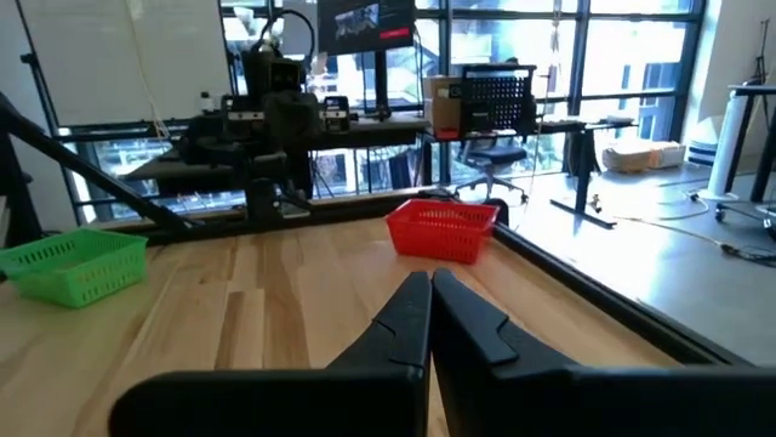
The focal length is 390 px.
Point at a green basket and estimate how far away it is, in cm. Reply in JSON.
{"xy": [87, 267], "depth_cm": 47.2}
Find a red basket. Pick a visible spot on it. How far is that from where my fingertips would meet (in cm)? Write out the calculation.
Where the fingertips would meet: pixel (433, 286), depth ≈ 10.9 cm
Red basket: pixel (440, 230), depth ≈ 55.3 cm
Forward = object depth − fingertip depth = 55.3 − 10.9 = 44.4 cm
Right of the fingertips ≈ 5.4 cm
Down from the fingertips ≈ -0.3 cm
Straight-line distance = √(forward² + right² + down²) = √(44.4² + 5.4² + (-0.3)²) = 44.7 cm
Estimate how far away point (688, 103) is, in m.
4.17
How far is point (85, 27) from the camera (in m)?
2.63
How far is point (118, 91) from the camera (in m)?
2.79
